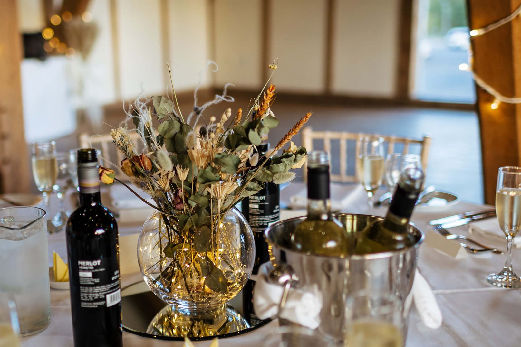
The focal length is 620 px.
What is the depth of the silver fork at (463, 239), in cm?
167.0
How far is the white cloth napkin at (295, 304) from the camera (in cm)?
93.4
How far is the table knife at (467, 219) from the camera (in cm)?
181.0
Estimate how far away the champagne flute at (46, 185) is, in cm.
190.1
